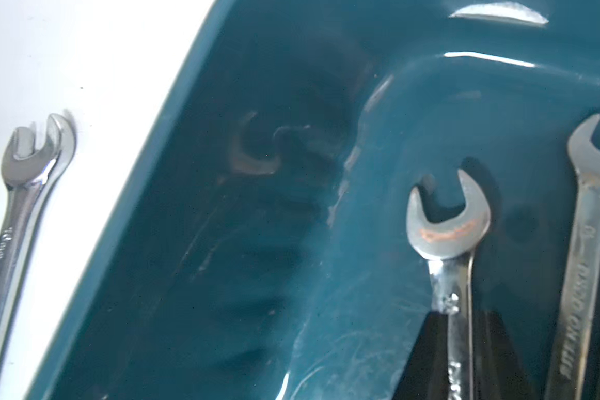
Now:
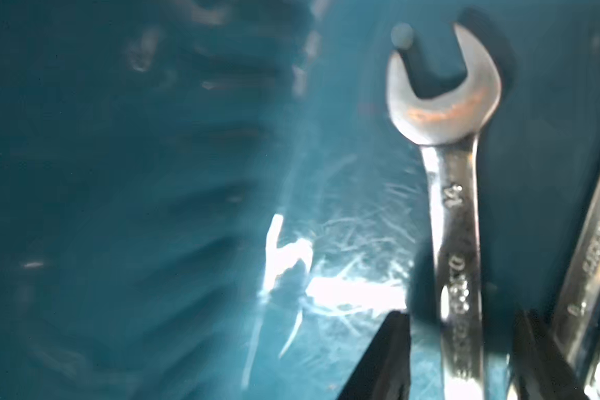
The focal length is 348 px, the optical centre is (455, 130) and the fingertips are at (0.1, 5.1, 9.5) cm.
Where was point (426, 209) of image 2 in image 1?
[424, 319]
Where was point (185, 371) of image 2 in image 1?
out of view
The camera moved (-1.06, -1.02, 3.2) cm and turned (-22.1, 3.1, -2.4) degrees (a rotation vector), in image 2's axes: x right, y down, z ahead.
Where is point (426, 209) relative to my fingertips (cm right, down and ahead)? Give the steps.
In image 1: (424, 319)
Lens distortion: small, but non-square pixels can throw off triangulation
Estimated depth ≈ 9.9 cm
Right of the camera = (x - centre x) · depth / focal length = (426 - 455) · 9.9 / 348 = -0.8 cm
Down from the camera = (y - centre y) · depth / focal length = (209 - 130) · 9.9 / 348 = 2.2 cm
From the fingertips = (right, down, depth) - fingertips = (-0.8, 2.2, 9.9) - (0.1, 5.1, 9.5) = (-0.9, -2.9, 0.4) cm
Between the fingers? no
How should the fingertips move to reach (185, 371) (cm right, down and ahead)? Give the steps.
In image 1: out of view, so can't triangulate
Estimated depth ≈ 9.5 cm
Right of the camera ≈ -7.4 cm
Down from the camera ≈ 6.1 cm
From the fingertips = (right, down, depth) - fingertips = (-7.4, 6.1, 9.5) - (0.1, 5.1, 9.5) = (-7.5, 1.0, 0.0) cm
Between the fingers? no
